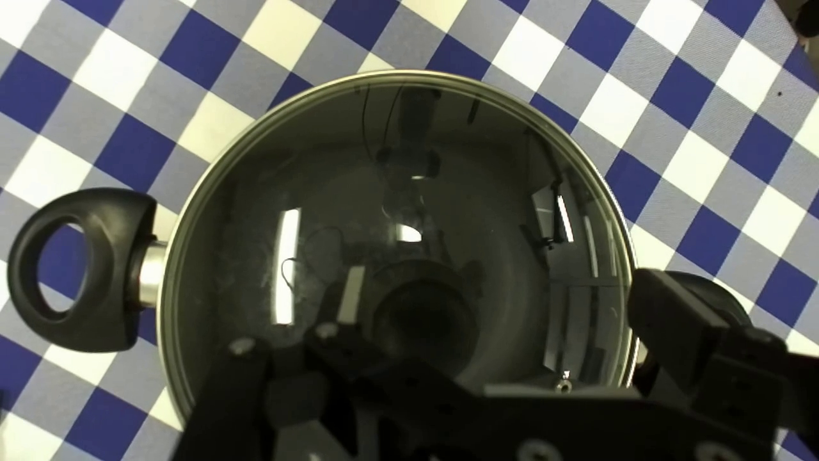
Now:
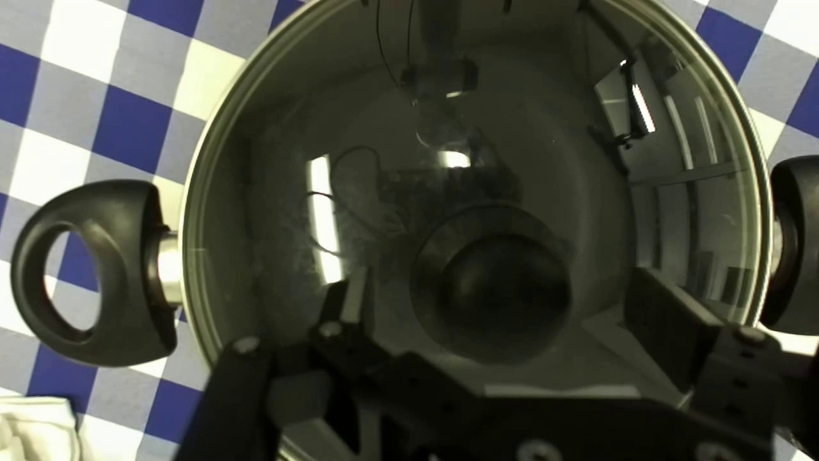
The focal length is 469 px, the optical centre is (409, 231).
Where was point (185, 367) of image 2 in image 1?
[126, 379]
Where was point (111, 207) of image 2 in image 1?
[113, 210]
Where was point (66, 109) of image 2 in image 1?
[82, 126]
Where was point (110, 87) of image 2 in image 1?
[126, 115]
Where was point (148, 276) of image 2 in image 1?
[130, 275]
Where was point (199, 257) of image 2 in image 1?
[178, 272]
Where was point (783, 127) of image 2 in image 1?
[673, 253]
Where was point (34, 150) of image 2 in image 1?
[41, 154]
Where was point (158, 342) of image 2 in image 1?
[122, 334]
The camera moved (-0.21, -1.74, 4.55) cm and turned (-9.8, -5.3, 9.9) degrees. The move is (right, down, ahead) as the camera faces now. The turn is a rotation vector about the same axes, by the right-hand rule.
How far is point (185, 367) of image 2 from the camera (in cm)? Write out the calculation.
Match in image 1: (126, 379)
Lens distortion: small
Without the rotation = (126, 379) rotated by (9.8, 5.3, -9.9) degrees = (213, 328)
Shift in y = 328 - 367 = -39 px
Pixels from centre = 328 - 231 = 97 px
Depth = (focal length * move down - pixels from centre * move ahead) / shift = (469 * (-1.74) - 97 * 4.55) / (-39) = (-816.06 - 441.35) / (-39) = -1257.41 / (-39) = 32.2 cm
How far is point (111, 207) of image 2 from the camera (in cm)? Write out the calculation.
Match in image 1: (113, 210)
Lens distortion: small
Without the rotation = (113, 210) rotated by (9.8, 5.3, -9.9) degrees = (161, 178)
Shift in x = 161 - 111 = 50 px
Pixels from centre = 161 - 409 = -248 px
Depth = (focal length * move right - pixels from centre * move ahead) / shift = (469 * (-0.21) - (-248) * 4.55) / 50 = (-98.49 - (-1128.4)) / 50 = 1029.91 / 50 = 20.6 cm
